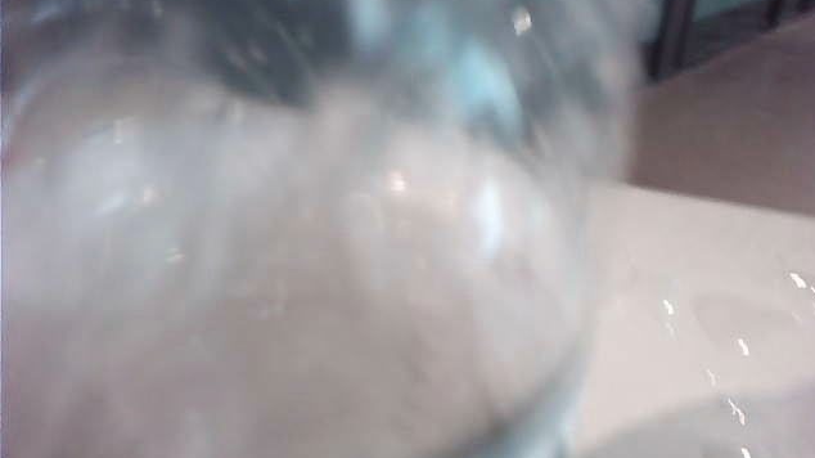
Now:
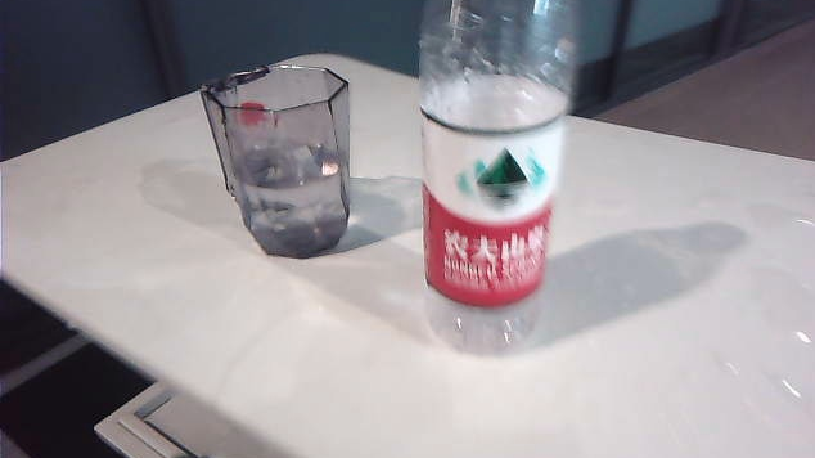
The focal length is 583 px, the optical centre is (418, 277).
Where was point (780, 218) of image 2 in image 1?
[739, 326]
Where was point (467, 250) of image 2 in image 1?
out of view
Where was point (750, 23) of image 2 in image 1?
[691, 43]
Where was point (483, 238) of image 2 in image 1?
out of view
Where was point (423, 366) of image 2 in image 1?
out of view
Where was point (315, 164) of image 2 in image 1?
out of view
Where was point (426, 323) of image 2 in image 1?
out of view
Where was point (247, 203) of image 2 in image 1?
out of view
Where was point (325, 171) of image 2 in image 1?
out of view
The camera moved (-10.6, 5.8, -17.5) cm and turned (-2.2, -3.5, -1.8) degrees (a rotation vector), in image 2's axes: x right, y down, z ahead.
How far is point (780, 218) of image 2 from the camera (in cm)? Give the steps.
Match in image 1: (739, 326)
Lens distortion: small
Without the rotation = (739, 326) rotated by (2.2, 3.5, 1.8) degrees = (785, 316)
Parallax in y = 316 - 218 = 98 px
Pixels from centre = 316 - 277 = 39 px
Depth = (focal length * move down - pixels from centre * move ahead) / parallax = (583 * 5.8 - 39 * (-17.5)) / 98 = (3381.4 - (-682.5)) / 98 = 4063.9 / 98 = 41.5 cm
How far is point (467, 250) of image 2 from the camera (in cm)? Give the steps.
Match in image 1: out of view, so can't triangulate
Depth by eye ≈ 26.3 cm
